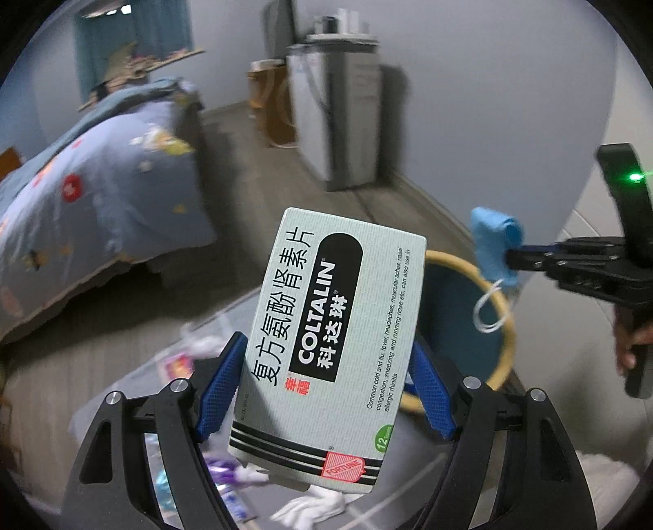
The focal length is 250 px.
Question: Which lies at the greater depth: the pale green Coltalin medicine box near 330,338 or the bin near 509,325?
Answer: The bin

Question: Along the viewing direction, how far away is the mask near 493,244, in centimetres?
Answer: 18.7 centimetres

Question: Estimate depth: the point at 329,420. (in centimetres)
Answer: 8.9 centimetres

